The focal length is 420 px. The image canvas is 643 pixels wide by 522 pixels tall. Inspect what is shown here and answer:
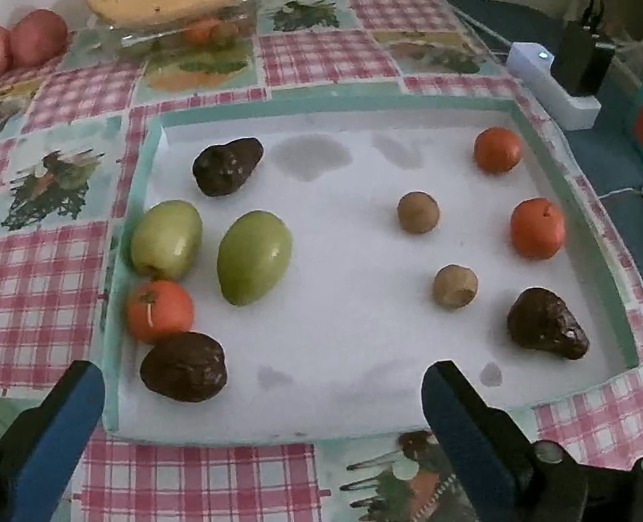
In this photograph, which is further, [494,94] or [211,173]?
[494,94]

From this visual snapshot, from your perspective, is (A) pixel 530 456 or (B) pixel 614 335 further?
(B) pixel 614 335

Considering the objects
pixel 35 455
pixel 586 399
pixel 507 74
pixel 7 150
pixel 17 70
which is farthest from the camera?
pixel 17 70

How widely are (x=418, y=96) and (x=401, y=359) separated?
203 millimetres

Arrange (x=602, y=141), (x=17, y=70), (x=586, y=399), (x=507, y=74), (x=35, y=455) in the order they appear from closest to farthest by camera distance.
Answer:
1. (x=35, y=455)
2. (x=586, y=399)
3. (x=602, y=141)
4. (x=507, y=74)
5. (x=17, y=70)

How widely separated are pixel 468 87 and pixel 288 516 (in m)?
0.37

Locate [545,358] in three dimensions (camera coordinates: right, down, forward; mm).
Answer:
(137, 58, 224)

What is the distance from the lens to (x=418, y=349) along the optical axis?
226 millimetres

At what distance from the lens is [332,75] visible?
35.6cm

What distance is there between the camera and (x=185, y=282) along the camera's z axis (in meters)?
0.24

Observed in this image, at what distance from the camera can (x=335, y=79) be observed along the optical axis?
1.158ft

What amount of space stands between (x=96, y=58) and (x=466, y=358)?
48.8cm

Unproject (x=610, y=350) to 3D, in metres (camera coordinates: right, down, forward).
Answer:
(0.189, 0.057, 0.219)

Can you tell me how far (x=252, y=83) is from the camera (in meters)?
0.35

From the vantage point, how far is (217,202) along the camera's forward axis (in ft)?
0.91

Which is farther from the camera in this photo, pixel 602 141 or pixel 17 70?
pixel 17 70

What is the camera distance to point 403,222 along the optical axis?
26.3cm

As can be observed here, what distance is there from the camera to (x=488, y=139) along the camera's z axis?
28.7 cm

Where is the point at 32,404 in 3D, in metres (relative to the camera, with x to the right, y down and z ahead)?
(-0.167, 0.088, 0.195)

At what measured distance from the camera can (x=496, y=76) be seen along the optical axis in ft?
1.21

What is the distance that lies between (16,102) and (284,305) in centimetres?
39.3

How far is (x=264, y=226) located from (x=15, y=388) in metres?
0.18

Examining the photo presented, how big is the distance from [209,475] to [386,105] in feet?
0.92
